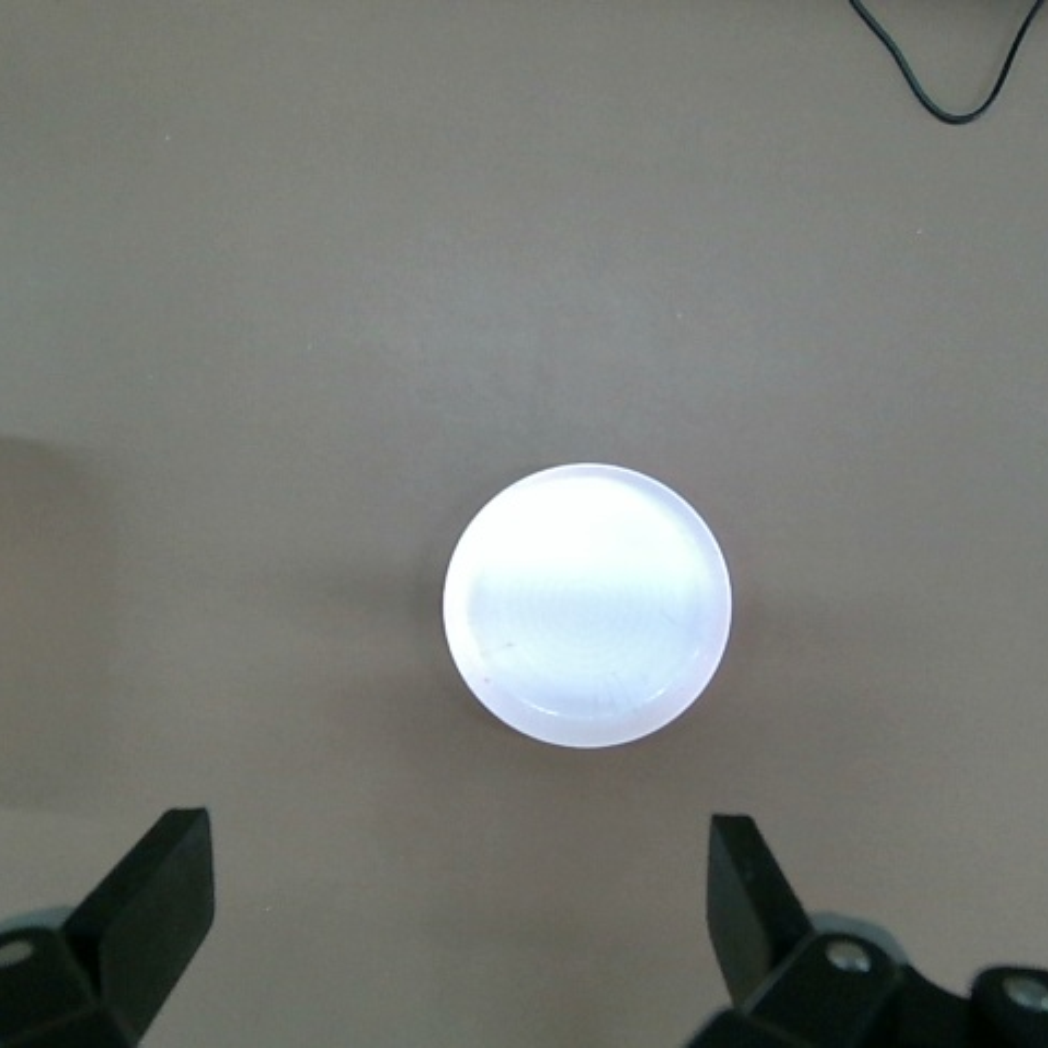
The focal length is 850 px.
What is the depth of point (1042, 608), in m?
0.552
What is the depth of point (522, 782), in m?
0.573
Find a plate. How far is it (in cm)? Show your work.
Pixel: (586, 594)
Opposite edges: (444, 605), (730, 605)
Span in the image = 730 - 444 = 286 px
Physical span ≈ 18.4 cm
Depth = focal length × physical span / span in the image = 850 × 18.4 / 286 = 54.7 cm
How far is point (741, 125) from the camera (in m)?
0.533
